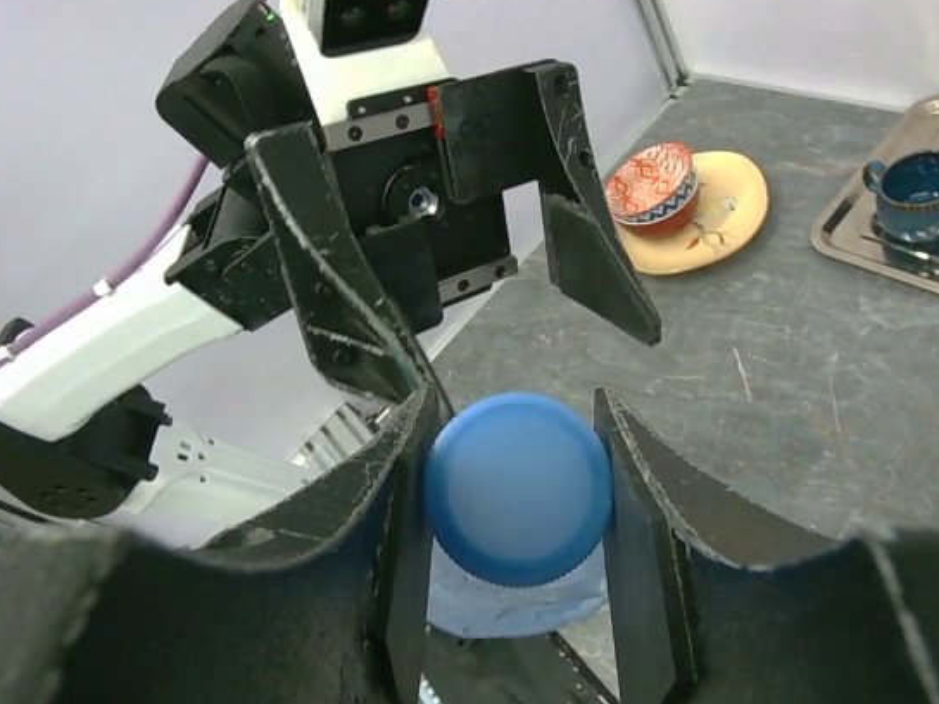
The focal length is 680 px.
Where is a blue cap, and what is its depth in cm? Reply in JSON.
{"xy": [518, 471], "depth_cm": 10.6}
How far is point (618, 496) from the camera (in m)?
0.087
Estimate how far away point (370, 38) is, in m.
0.254
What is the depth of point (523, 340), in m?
0.871
